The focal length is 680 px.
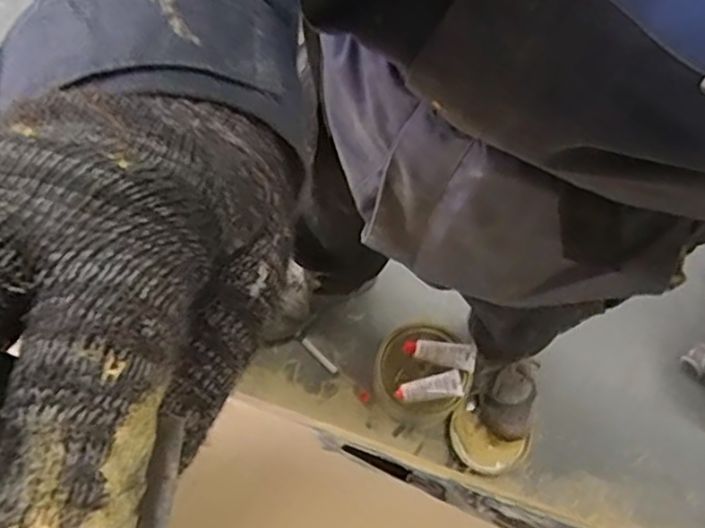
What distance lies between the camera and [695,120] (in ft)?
0.81

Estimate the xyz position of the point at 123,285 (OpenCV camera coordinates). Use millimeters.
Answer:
(-44, 4, 131)

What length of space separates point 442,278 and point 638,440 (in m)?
0.95

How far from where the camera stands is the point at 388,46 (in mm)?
273

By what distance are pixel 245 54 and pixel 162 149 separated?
0.06 meters

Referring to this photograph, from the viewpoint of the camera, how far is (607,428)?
1247mm

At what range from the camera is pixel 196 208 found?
150mm

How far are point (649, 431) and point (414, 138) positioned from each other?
108.7 centimetres

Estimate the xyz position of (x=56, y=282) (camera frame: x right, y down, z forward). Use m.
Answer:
(-0.056, 0.004, 0.132)

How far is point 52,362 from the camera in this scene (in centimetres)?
12.2

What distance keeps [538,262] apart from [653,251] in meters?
0.07

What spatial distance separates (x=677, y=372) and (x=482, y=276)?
1.01 meters

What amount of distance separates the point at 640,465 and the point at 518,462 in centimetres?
23.5

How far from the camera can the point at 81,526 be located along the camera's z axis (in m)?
0.12

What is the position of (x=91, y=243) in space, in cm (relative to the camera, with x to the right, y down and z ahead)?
(-5.1, -0.4, 13.5)

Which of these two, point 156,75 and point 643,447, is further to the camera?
point 643,447

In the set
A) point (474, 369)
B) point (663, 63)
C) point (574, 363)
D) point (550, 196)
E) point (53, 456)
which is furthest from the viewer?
point (574, 363)

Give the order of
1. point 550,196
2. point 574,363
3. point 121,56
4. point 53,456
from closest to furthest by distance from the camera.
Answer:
point 53,456 < point 121,56 < point 550,196 < point 574,363

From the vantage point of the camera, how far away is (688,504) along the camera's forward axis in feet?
3.94

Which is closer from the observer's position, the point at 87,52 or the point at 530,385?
the point at 87,52

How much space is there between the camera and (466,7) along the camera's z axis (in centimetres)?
25.7

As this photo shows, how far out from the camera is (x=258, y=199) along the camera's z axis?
16.9 centimetres

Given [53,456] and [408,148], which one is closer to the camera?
[53,456]
